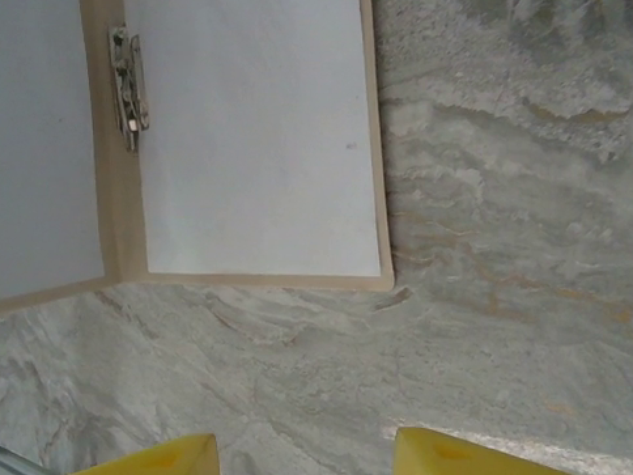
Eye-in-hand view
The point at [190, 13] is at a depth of 349mm.
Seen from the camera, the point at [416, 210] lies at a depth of 256mm.
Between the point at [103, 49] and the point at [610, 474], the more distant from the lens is the point at [103, 49].
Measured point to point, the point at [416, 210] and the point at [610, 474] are 142mm apart.
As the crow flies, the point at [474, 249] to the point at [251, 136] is 156mm.
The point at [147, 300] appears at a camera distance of 409mm.
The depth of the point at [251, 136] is 322mm.
